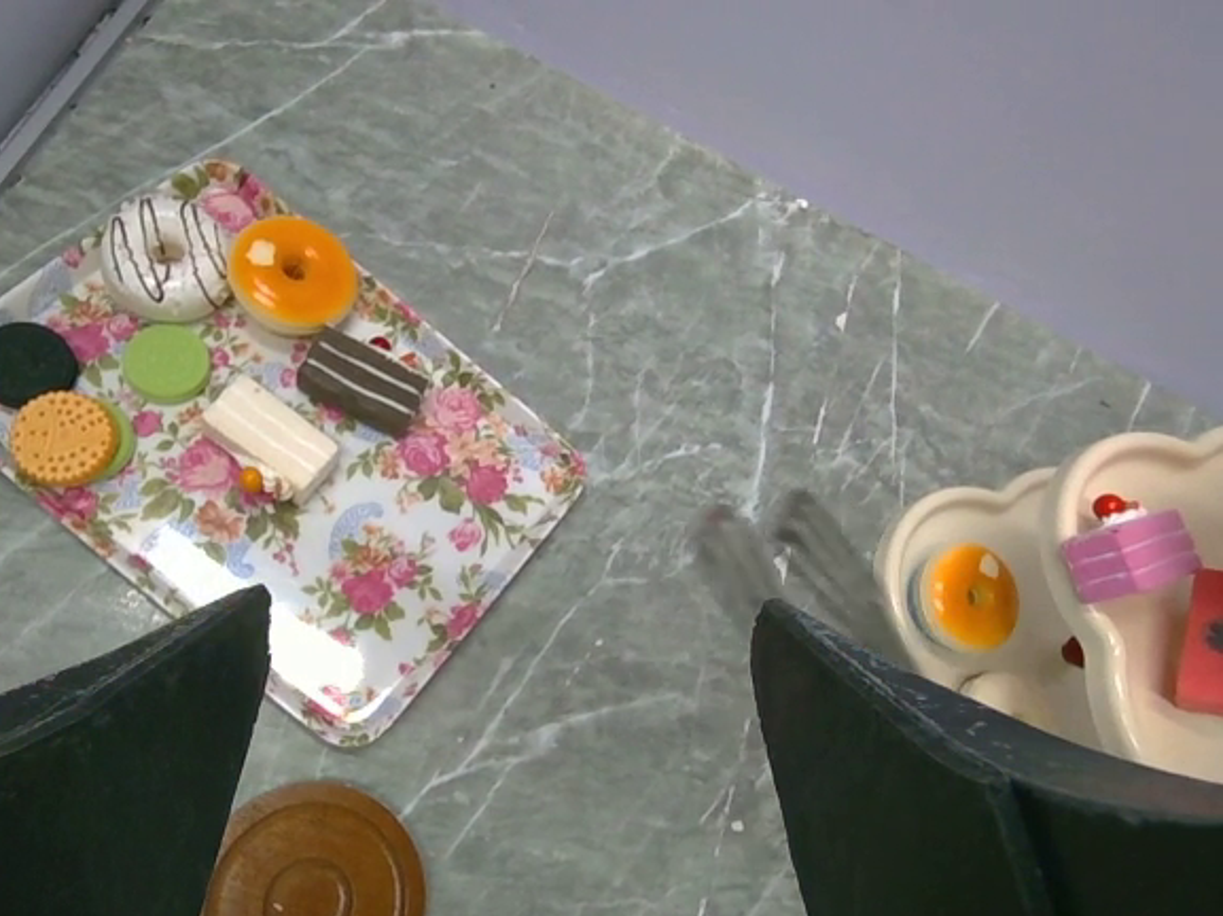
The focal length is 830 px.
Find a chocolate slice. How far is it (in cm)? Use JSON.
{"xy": [348, 376], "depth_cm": 45.0}
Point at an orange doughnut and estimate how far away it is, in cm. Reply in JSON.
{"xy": [293, 274], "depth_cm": 46.5}
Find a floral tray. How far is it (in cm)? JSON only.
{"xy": [382, 573], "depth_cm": 44.9}
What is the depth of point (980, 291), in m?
0.65
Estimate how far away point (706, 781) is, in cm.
46.7
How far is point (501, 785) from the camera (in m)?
0.44
